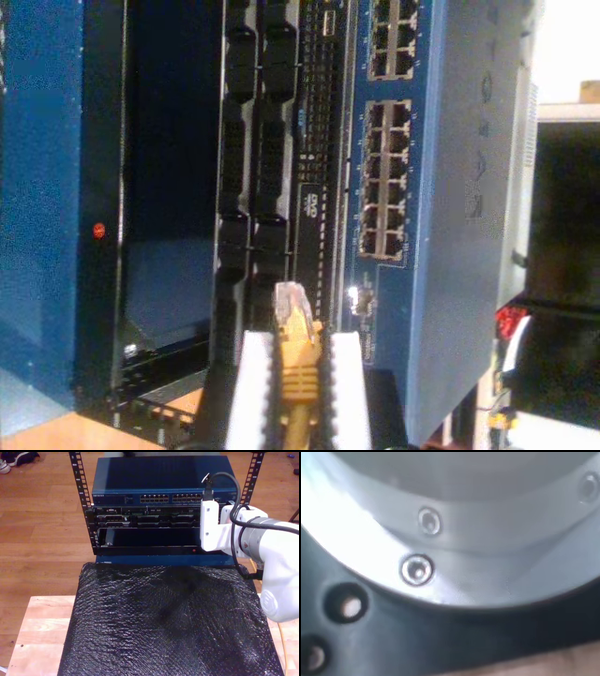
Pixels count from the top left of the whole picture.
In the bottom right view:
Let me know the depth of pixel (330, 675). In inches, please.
Roughly 7.2 inches from the viewpoint.

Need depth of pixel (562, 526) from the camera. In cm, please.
About 17.0 centimetres.

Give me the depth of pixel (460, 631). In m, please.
Maybe 0.181 metres.

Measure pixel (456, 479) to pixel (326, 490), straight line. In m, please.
Best guess: 0.057 metres.

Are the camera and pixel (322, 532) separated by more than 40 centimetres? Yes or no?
No.

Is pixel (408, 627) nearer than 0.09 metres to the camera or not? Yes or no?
No.

